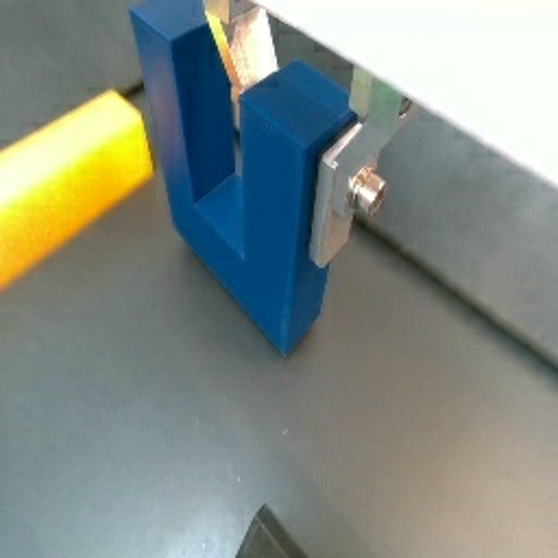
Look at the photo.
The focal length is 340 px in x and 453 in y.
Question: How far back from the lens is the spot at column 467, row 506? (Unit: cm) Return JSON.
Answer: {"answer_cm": 15.4}

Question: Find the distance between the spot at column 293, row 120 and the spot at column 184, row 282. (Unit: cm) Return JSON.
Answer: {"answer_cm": 12.1}

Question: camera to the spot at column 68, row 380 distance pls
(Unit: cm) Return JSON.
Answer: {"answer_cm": 18.0}

